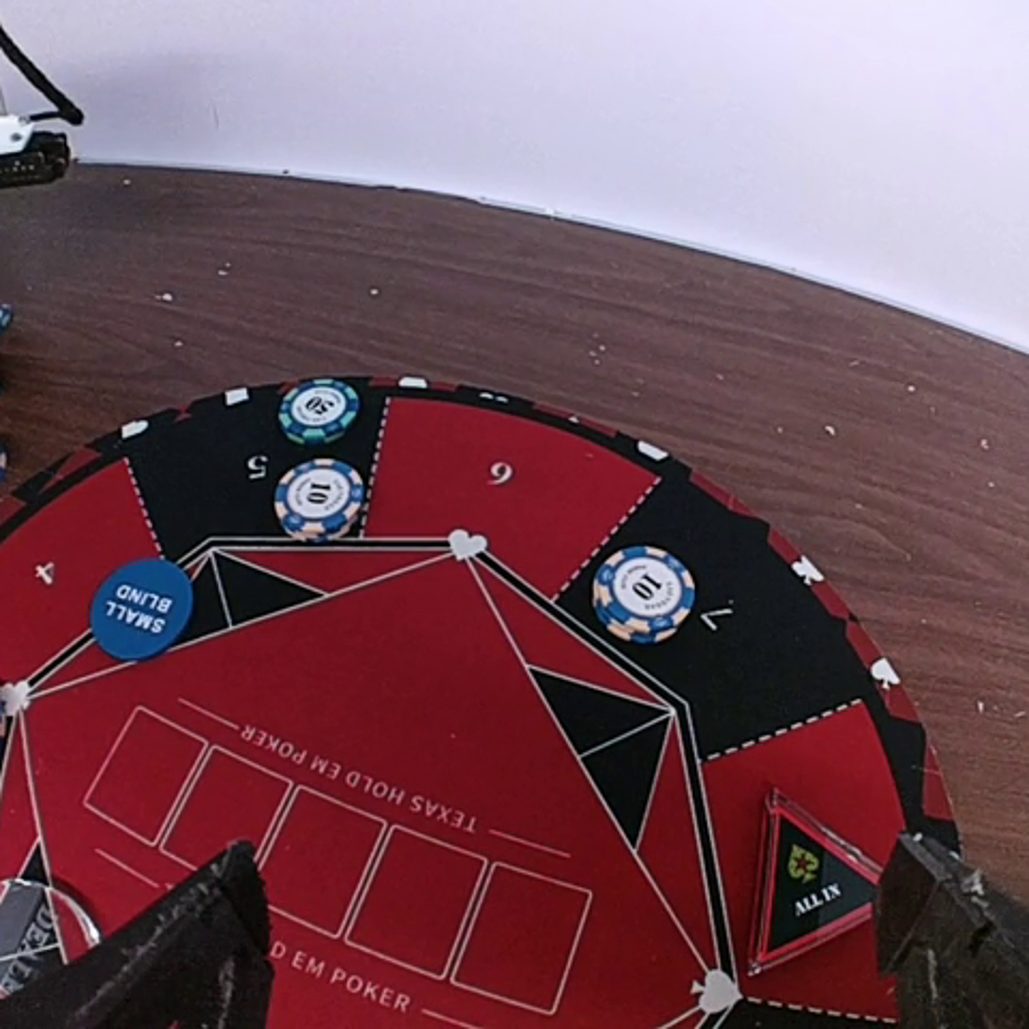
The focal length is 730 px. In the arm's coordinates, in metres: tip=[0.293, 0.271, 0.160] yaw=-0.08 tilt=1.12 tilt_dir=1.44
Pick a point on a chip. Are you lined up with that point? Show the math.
Chip: at (316, 408)
Going straight down, the gripper lands at: (535, 969)
Error right in the image: about -0.114 m
Error up in the image: about 0.241 m
Image right, in the arm's axes = (cos(yaw), sin(yaw)) = (cos(-0.08), sin(-0.08)) = (0.997, -0.080)
Image up, in the arm's axes = (-sin(yaw), cos(yaw)) = (0.080, 0.997)
Move = error right * image right + error up * image up = -0.114 * (0.997, -0.080) + 0.241 * (0.080, 0.997) = (-0.094, 0.249) m
Goal = tip + move = (0.293, 0.271) + (-0.094, 0.249) = (0.199, 0.520) m
Length of the move = sqrt((-0.094)^2 + 0.249^2) = 0.266 m
Lined up (within 0.02 m)? 0.266 >= 0.02, so no
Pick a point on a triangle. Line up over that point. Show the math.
Triangle: at (622, 770)
Going straight down, the gripper lands at: (535, 969)
Error right in the image: about 0.030 m
Error up in the image: about 0.073 m
Image right, in the arm's axes = (cos(yaw), sin(yaw)) = (cos(-0.08), sin(-0.08)) = (0.997, -0.080)
Image up, in the arm's axes = (-sin(yaw), cos(yaw)) = (0.080, 0.997)
Move = error right * image right + error up * image up = 0.030 * (0.997, -0.080) + 0.073 * (0.080, 0.997) = (0.036, 0.070) m
Goal = tip + move = (0.293, 0.271) + (0.036, 0.070) = (0.329, 0.341) m
Length of the move = sqrt(0.036^2 + 0.070^2) = 0.079 m
Lined up before moving (within 0.02 m)? 0.079 >= 0.02, so no
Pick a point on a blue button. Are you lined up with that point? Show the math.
Blue button: at (144, 601)
Going straight down, the gripper lands at: (535, 969)
Error right in the image: about -0.167 m
Error up in the image: about 0.126 m
Image right, in the arm's axes = (cos(yaw), sin(yaw)) = (cos(-0.08), sin(-0.08)) = (0.997, -0.080)
Image up, in the arm's axes = (-sin(yaw), cos(yaw)) = (0.080, 0.997)
Move = error right * image right + error up * image up = -0.167 * (0.997, -0.080) + 0.126 * (0.080, 0.997) = (-0.156, 0.139) m
Goal = tip + move = (0.293, 0.271) + (-0.156, 0.139) = (0.137, 0.410) m
Length of the move = sqrt((-0.156)^2 + 0.139^2) = 0.209 m
Lined up (within 0.02 m)? 0.209 >= 0.02, so no
